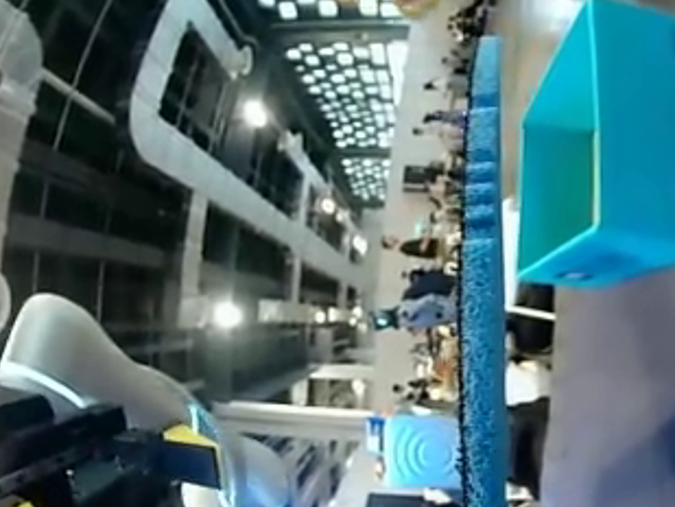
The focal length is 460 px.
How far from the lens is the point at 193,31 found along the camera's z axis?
599.8 centimetres

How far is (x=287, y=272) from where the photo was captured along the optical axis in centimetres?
821.4

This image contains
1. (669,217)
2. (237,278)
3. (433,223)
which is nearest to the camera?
(669,217)

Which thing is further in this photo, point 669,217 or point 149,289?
point 149,289

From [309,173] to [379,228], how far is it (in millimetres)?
1754

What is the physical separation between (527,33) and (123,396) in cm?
556.6

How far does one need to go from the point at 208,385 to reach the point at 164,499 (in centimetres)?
198.6

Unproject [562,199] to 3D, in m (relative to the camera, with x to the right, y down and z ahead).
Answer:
(0.376, -0.104, 0.720)

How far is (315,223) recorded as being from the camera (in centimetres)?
830.6

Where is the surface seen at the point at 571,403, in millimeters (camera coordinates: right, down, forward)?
(422, 271, 727)

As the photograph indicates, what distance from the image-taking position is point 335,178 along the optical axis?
27.386ft

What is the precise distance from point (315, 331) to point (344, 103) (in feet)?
13.211

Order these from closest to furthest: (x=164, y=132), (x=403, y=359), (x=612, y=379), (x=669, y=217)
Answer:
(x=669, y=217) < (x=612, y=379) < (x=164, y=132) < (x=403, y=359)

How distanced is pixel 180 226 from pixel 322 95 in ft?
11.504

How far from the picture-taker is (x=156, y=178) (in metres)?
5.929

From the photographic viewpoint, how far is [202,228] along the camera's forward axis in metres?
6.872

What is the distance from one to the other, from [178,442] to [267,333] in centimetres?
795.1

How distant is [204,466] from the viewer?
0.196 meters

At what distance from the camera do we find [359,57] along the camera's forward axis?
761.8 cm

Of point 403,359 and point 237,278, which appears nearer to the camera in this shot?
point 403,359

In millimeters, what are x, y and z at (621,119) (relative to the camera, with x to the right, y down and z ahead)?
(258, -145, 372)

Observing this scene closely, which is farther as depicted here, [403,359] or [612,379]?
[403,359]

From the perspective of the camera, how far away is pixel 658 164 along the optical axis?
1.176 feet
